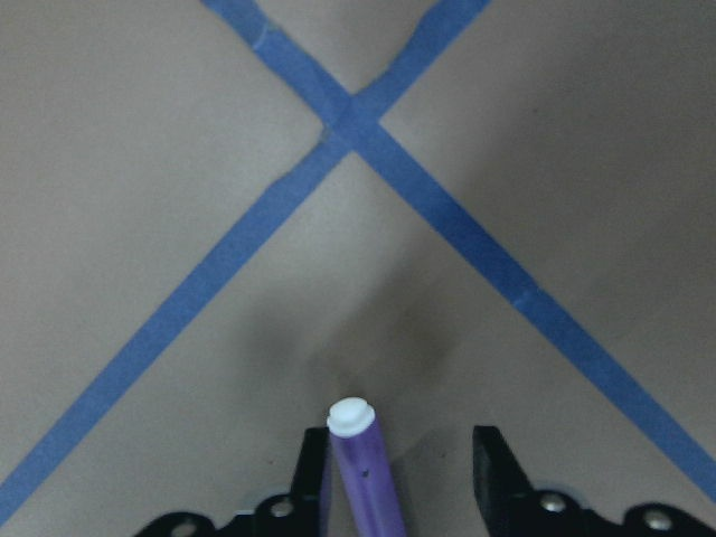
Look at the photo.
Identify whether the purple pen located at [356, 441] is left or right of the gripper in the image.
A: left
B: right
Answer: A
Guess how far the purple pen located at [356, 441] is from the lens.
A: 156 mm
B: 278 mm
Answer: A
